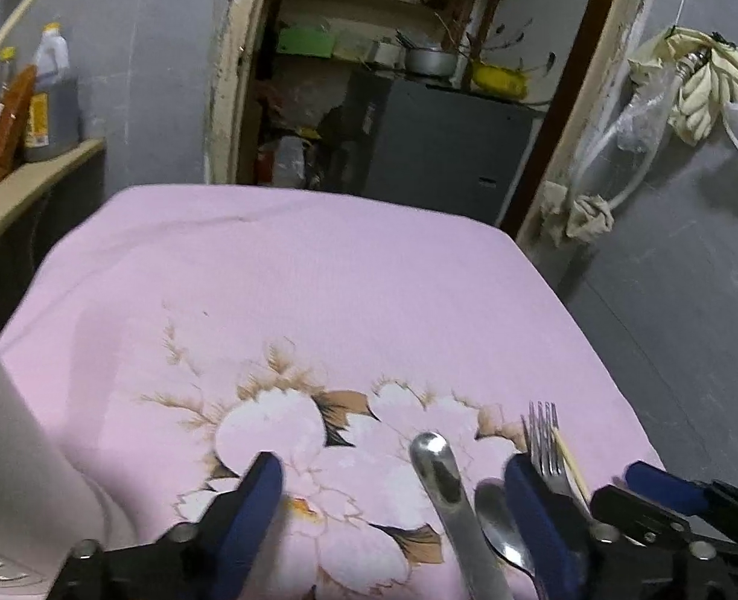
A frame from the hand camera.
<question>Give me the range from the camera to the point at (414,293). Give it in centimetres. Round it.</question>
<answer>Approximately 28 centimetres.</answer>
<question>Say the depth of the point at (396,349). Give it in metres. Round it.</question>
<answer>About 0.22 metres from the camera.</answer>
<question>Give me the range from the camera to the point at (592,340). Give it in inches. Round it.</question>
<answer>Looks like 30 inches.</answer>
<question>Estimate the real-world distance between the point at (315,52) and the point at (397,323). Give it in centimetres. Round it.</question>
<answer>It's about 165 centimetres.</answer>
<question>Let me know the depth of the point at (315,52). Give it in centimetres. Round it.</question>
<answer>Looks like 140 centimetres.</answer>
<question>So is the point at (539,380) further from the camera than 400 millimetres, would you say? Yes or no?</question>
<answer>no</answer>
